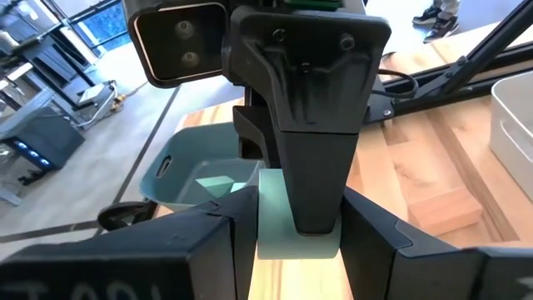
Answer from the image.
**Tell me the gap between the fingertips and the tan wooden block at x=450, y=211.**
Something like 0.245m.

**The teal bin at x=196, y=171 sideways from the fingers: how far?**
Looks like 0.145m to the left.

**How far ahead of the fingertips, in the direction they point, is the teal bin?**
0.362m in the pointing direction.

